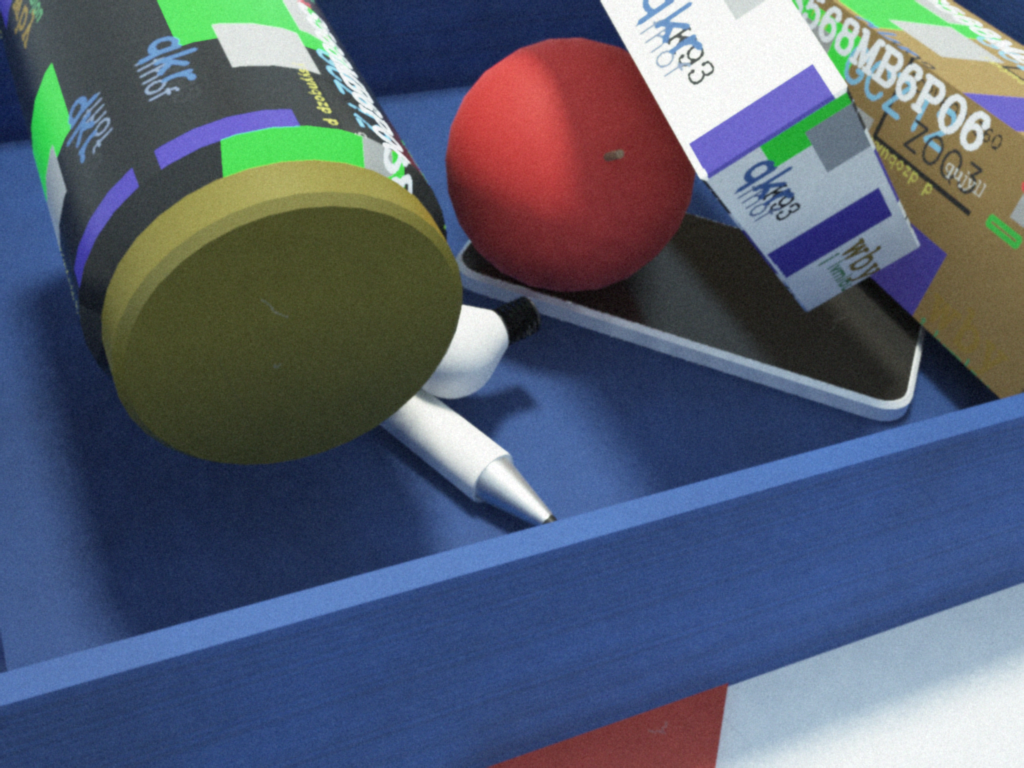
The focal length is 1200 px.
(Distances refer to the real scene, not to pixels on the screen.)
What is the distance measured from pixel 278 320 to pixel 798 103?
0.12 meters

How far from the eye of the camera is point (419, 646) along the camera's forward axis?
0.23 m

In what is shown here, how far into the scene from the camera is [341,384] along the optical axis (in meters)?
0.27

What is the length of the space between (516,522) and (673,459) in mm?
54

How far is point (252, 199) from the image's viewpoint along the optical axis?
0.753 feet

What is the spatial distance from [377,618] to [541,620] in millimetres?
39

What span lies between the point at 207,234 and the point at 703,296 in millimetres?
209

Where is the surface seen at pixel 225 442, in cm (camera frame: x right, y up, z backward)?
(-6.4, -1.3, -26.8)

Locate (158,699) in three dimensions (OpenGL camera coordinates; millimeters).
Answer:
(-60, -54, -205)

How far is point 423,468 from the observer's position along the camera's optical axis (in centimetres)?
33.7

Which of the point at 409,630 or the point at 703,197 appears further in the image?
the point at 703,197

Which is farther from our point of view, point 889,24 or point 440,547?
point 889,24

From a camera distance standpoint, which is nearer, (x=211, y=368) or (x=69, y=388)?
(x=211, y=368)

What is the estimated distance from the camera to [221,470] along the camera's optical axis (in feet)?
1.08

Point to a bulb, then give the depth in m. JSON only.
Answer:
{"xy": [482, 346], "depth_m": 0.329}

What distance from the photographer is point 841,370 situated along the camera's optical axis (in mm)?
376

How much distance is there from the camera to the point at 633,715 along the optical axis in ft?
0.94

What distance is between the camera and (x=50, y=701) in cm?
19.4
